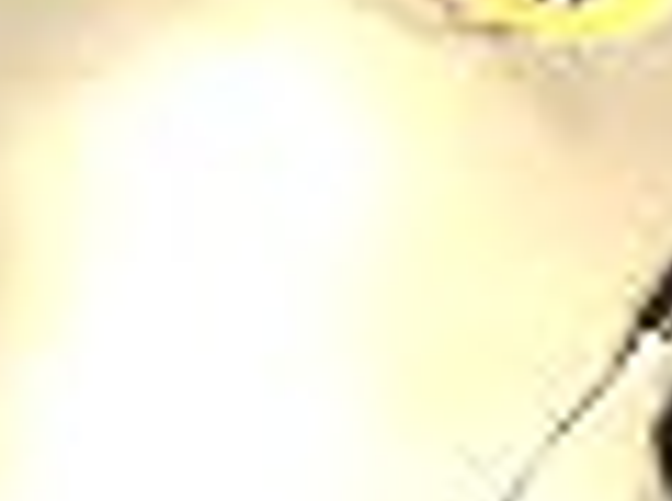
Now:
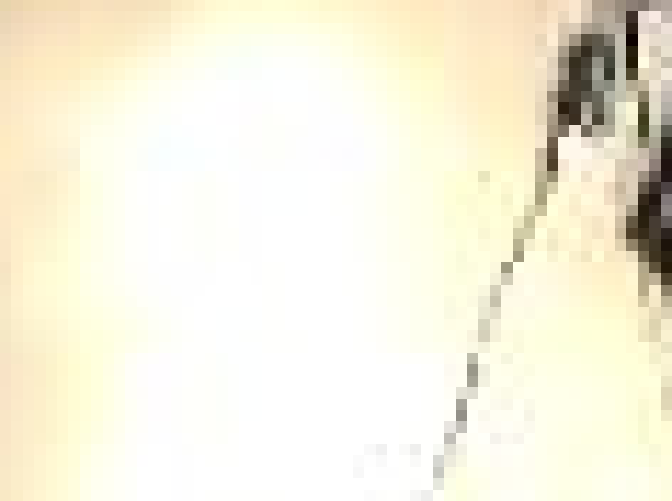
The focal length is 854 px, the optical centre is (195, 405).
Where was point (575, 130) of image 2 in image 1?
[653, 332]
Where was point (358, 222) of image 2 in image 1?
[469, 351]
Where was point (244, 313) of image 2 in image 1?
[360, 398]
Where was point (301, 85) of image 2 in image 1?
[472, 218]
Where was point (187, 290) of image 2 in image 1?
[325, 364]
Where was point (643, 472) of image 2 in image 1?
out of view
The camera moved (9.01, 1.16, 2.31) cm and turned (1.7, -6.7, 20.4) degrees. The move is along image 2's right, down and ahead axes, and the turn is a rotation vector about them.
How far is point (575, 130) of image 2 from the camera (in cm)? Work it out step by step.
Match in image 1: (653, 332)
Lens distortion: too large to triangulate
Estimated depth ≈ 39.6 cm
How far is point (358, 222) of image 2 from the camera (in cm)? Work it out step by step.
Match in image 1: (469, 351)
Lens distortion: too large to triangulate
Estimated depth ≈ 35.5 cm
